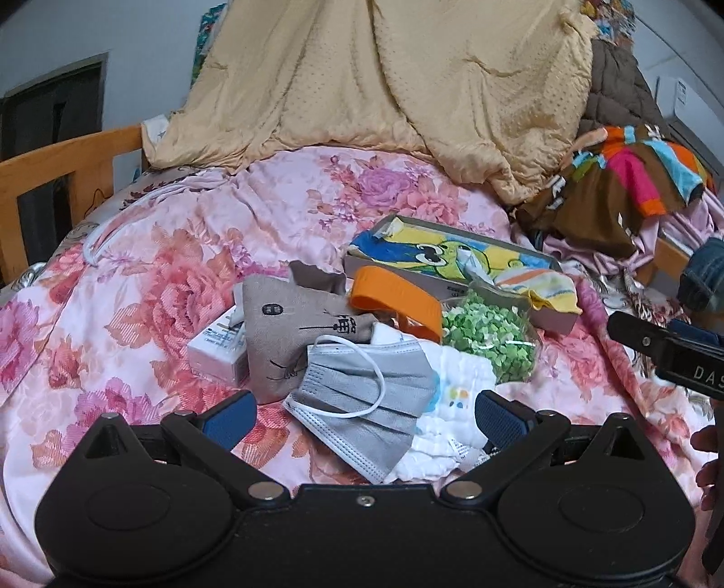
The z-distance from the camera to the grey pleated face mask @ (362, 407) is 21.5 centimeters.
Of the surface at (484, 325) and the tan cloth mouse toy @ (290, 330), the camera is farther from the surface at (484, 325).
Seen from the camera, the surface at (135, 527) lies at a depth of 4.0 centimeters.
The distance from the grey pleated face mask @ (362, 407) to the tan cloth mouse toy @ (290, 330) is 7.6 centimeters.
The surface at (194, 104) lies at roughly 79.8 centimeters from the camera.
Comparing the surface at (430, 429) and the surface at (143, 515), the smaller distance from the camera belongs to the surface at (143, 515).
As for the surface at (468, 193) and the surface at (246, 372), the farther away is the surface at (468, 193).
